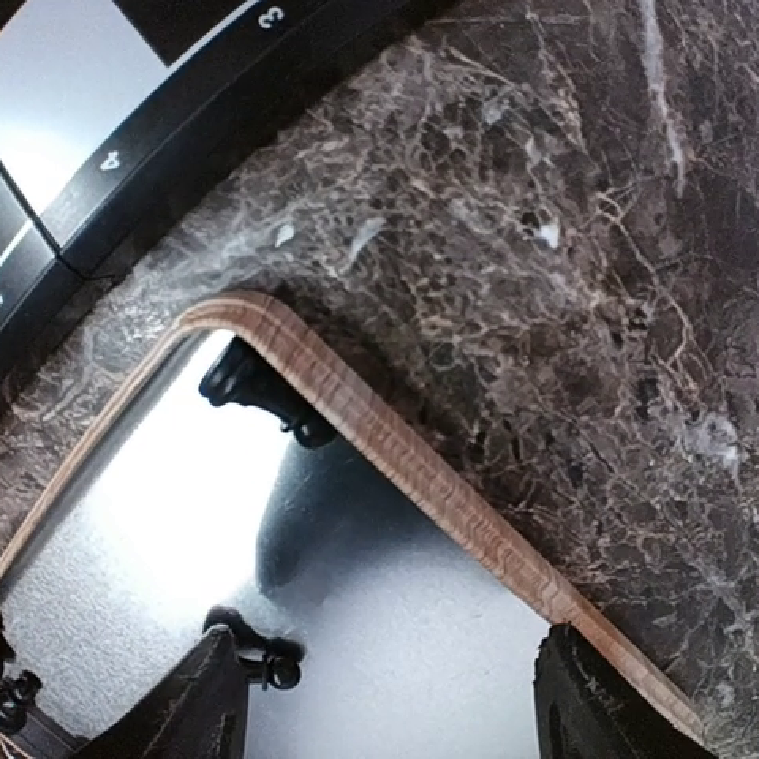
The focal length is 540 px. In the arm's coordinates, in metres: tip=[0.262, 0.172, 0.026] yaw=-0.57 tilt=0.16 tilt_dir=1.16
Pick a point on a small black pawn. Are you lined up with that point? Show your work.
Small black pawn: pixel (3, 707)
Going straight down, the gripper lands at: (392, 604)
Gap right in the image: about -0.123 m
Gap up in the image: about -0.056 m
Image right, in the arm's axes = (cos(yaw), sin(yaw)) = (cos(-0.57), sin(-0.57)) = (0.842, -0.540)
Image up, in the arm's axes = (-sin(yaw), cos(yaw)) = (0.540, 0.842)
Move = gap right * image right + gap up * image up = -0.123 * (0.842, -0.540) + (-0.056) * (0.540, 0.842) = (-0.134, 0.019) m
Goal = tip + move = (0.262, 0.172) + (-0.134, 0.019) = (0.128, 0.191) m
Length of the move = sqrt((-0.134)^2 + 0.019^2) = 0.135 m
Lined up (within 0.02 m)? 0.135 >= 0.02, so no
